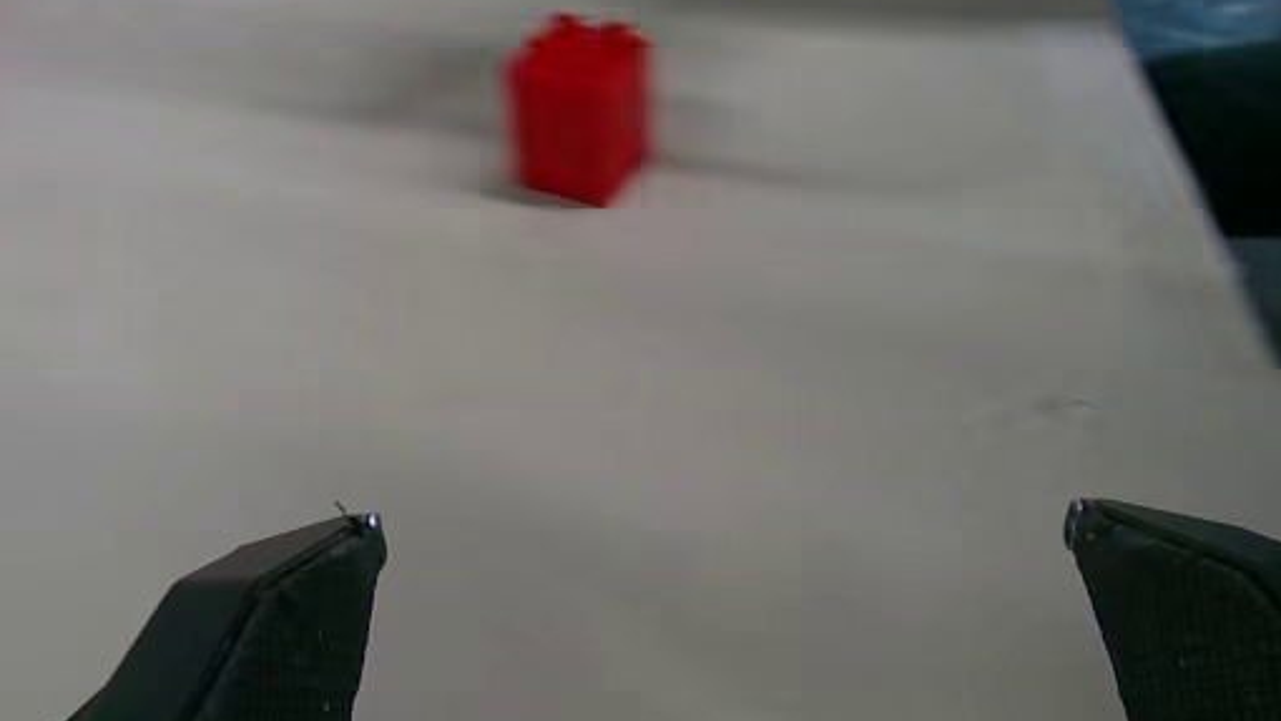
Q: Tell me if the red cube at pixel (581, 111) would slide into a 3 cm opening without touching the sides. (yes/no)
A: no
